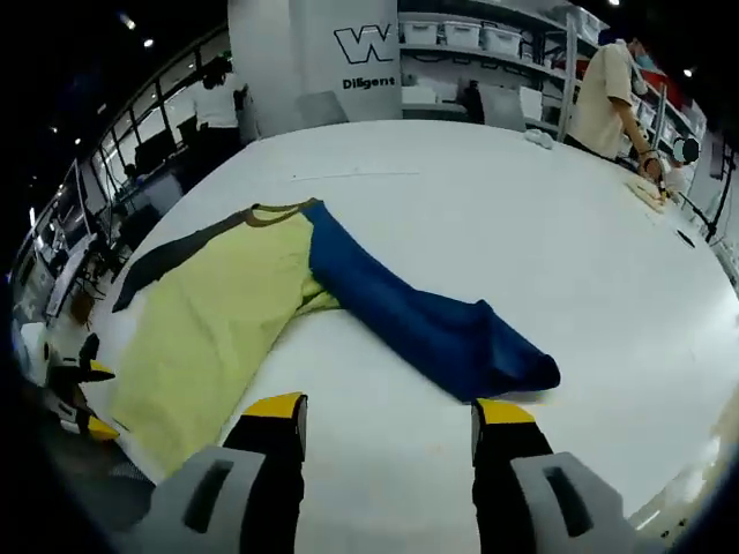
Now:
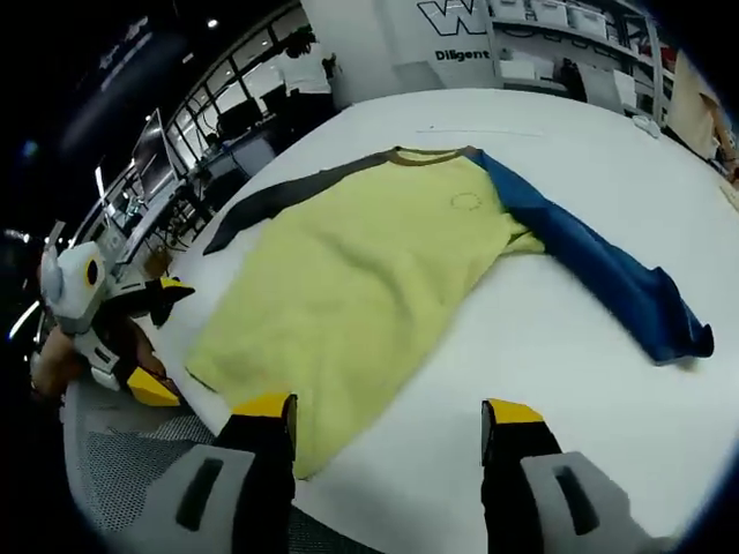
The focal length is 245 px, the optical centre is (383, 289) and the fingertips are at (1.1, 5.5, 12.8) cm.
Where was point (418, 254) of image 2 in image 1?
[232, 320]
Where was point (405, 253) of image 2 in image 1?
[225, 319]
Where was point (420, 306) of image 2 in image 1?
[230, 365]
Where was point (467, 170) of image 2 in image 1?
[300, 227]
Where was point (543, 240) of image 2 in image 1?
[336, 297]
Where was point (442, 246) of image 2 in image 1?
[255, 310]
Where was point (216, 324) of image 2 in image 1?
[124, 378]
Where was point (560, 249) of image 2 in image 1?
[351, 304]
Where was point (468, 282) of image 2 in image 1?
[267, 342]
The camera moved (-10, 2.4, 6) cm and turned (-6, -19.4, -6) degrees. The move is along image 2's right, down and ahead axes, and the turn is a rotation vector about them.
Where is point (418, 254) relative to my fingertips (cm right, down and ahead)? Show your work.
In image 1: (232, 320)
Lens distortion: too large to triangulate
Depth ~ 19.8 cm
Right of the camera = (x - centre x) * depth / focal length = (418 - 383) * 19.8 / 245 = 2.8 cm
Down from the camera = (y - centre y) * depth / focal length = (254 - 289) * 19.8 / 245 = -2.8 cm
Offset = (right, down, depth) - fingertips = (2.8, -2.8, 19.8) - (1.1, 5.5, 12.8) = (1.7, -8.3, 7.0) cm
Between the fingers? no
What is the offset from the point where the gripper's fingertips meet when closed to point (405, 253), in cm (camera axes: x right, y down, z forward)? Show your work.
In image 1: (225, 319)
Lens distortion: too large to triangulate
Depth ~ 20.4 cm
Right of the camera = (x - centre x) * depth / focal length = (405 - 383) * 20.4 / 245 = 1.8 cm
Down from the camera = (y - centre y) * depth / focal length = (253 - 289) * 20.4 / 245 = -3.0 cm
Offset = (right, down, depth) - fingertips = (1.8, -3.0, 20.4) - (1.1, 5.5, 12.8) = (0.7, -8.5, 7.6) cm
Between the fingers? no
